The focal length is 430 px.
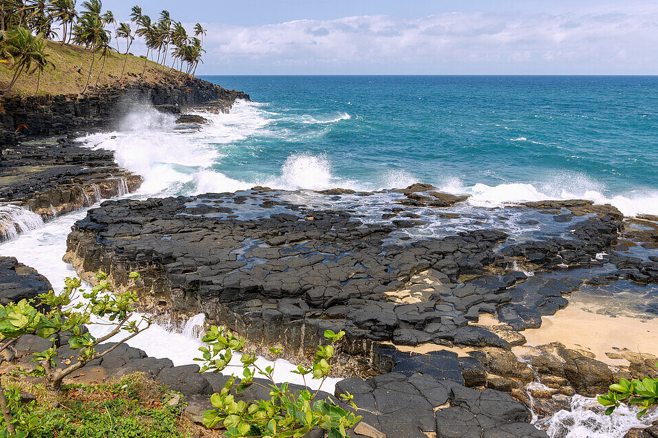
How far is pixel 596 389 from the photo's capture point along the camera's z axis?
9313mm

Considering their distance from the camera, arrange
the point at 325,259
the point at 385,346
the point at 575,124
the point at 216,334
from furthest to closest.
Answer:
1. the point at 575,124
2. the point at 325,259
3. the point at 385,346
4. the point at 216,334

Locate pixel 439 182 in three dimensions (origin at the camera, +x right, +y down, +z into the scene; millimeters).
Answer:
(7975, -2629, 31451)

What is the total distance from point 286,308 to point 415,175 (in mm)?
23559

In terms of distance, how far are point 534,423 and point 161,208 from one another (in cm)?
1771

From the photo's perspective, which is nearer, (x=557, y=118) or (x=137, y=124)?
(x=137, y=124)

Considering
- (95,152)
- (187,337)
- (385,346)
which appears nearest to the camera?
(385,346)

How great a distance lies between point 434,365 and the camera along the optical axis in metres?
9.79

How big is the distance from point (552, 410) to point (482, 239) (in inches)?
366

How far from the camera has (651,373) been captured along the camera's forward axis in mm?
9641

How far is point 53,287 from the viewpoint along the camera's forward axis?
571 inches

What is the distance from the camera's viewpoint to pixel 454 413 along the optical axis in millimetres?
7932

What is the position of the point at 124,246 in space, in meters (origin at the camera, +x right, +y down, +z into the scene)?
(-7.45, 0.99, 15.70)

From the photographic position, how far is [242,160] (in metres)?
38.2

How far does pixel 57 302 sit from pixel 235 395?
3670 mm

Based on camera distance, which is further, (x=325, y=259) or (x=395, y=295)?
(x=325, y=259)

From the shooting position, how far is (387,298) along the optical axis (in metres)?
12.5

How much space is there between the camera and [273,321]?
11.5 meters

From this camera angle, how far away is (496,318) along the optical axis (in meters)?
12.0

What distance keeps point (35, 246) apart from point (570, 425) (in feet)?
65.8

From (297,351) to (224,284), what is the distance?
10.6ft

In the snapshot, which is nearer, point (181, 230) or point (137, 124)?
point (181, 230)

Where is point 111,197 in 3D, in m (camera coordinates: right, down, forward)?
(-12.79, -1.26, 25.37)
